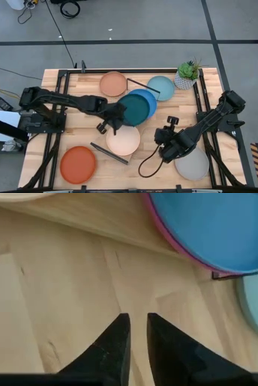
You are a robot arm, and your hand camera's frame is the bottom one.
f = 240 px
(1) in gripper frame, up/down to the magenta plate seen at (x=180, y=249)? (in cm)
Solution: 0.5 centimetres up.
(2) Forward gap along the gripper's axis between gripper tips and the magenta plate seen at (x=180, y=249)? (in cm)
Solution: Approximately 12.1 centimetres.
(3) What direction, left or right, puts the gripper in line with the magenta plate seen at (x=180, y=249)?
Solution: Right.
